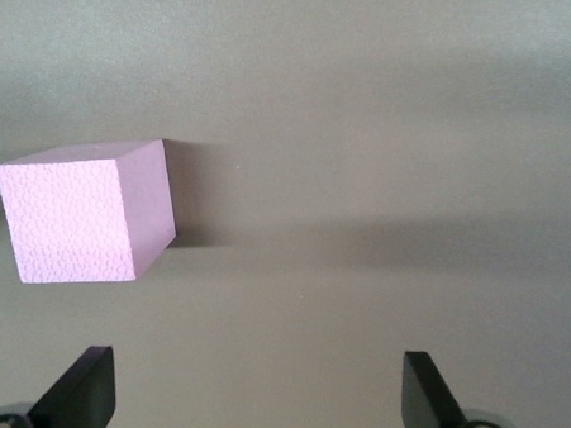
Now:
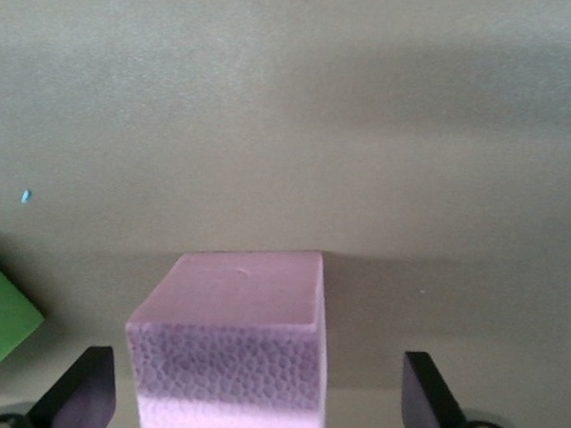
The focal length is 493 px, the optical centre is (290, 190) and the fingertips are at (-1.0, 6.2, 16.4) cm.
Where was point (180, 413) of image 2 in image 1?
[37, 231]
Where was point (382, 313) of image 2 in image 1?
[213, 185]
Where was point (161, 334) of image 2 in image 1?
[18, 172]
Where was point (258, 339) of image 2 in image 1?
[81, 172]
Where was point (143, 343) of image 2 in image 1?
[7, 180]
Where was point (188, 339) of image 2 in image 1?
[35, 175]
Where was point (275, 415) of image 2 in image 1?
[98, 228]
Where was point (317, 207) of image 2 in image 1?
[157, 105]
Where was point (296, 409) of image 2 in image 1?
[111, 222]
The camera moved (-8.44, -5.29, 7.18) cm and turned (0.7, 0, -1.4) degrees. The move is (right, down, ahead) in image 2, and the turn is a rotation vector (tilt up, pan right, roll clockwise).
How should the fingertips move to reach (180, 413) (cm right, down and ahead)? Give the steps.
Same point in image 1: (37, 231)
Lens distortion: small
With the camera's turn undone = (37, 231) rotated by (-0.7, 0, 1.4) degrees = (36, 231)
Parallax in y = 231 - 413 = -182 px
Pixels from centre = 231 - 190 = 41 px
Depth = (focal length * move down - pixels from centre * move ahead) / parallax = (493 * (-5.29) - 41 * 7.18) / (-182) = (-2607.97 - 294.38) / (-182) = -2902.35 / (-182) = 15.9 cm
Right of the camera = (x - centre x) * depth / focal length = (180 - 290) * 15.9 / 493 = -3.5 cm
Down from the camera = (y - centre y) * depth / focal length = (413 - 190) * 15.9 / 493 = 7.2 cm
From the fingertips = (right, down, depth) - fingertips = (-3.5, 7.2, 15.9) - (-1.0, 6.2, 16.4) = (-2.5, 1.0, -0.5) cm
Would closing now pinch that exact spot? maybe
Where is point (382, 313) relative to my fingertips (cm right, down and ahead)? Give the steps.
Same point in image 1: (213, 185)
Lens distortion: small
With the camera's turn undone = (213, 185) rotated by (-0.7, 0, 1.4) degrees = (213, 189)
Parallax in x = 213 - 382 = -169 px
Pixels from centre = 213 - 290 = -77 px
Depth = (focal length * move right - pixels from centre * move ahead) / parallax = (493 * (-8.44) - (-77) * 7.18) / (-169) = (-4160.92 - (-552.86)) / (-169) = -3608.06 / (-169) = 21.3 cm
Right of the camera = (x - centre x) * depth / focal length = (382 - 290) * 21.3 / 493 = 4.0 cm
Down from the camera = (y - centre y) * depth / focal length = (313 - 190) * 21.3 / 493 = 5.3 cm
From the fingertips = (right, down, depth) - fingertips = (4.0, 5.3, 21.3) - (-1.0, 6.2, 16.4) = (5.0, -0.9, 4.9) cm
Would closing now pinch that exact spot? no
